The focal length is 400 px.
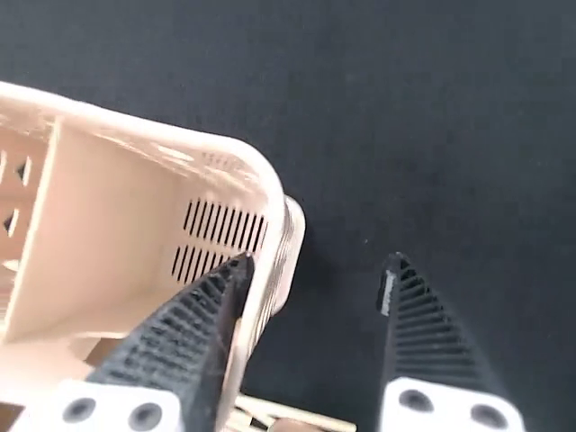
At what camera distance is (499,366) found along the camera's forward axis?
24.1 cm

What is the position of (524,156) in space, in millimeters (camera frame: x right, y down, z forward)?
(140, -37, 251)

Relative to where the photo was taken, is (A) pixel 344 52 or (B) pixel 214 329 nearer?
(B) pixel 214 329

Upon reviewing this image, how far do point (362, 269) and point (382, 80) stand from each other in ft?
0.392

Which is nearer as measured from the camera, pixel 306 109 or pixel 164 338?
pixel 164 338

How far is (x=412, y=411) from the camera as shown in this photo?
0.245 feet

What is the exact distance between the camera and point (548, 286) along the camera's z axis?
24.4 centimetres

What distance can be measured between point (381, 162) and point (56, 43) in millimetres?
226

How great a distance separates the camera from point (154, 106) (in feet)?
0.853

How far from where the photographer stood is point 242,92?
25.9 cm

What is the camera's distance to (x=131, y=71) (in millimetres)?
264

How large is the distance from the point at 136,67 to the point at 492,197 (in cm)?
24.0

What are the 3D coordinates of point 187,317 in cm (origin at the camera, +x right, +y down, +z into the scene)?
(-2.8, 2.5, 10.3)

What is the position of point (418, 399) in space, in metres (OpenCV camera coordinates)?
(0.023, 0.035, 0.078)

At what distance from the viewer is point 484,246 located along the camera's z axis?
0.247 metres

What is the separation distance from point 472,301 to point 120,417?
0.220 meters

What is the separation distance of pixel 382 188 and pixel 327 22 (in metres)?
0.113

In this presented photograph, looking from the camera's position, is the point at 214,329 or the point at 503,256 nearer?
the point at 214,329

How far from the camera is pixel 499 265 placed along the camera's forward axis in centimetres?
24.6

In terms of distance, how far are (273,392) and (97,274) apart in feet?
0.403

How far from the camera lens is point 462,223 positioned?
0.816 ft
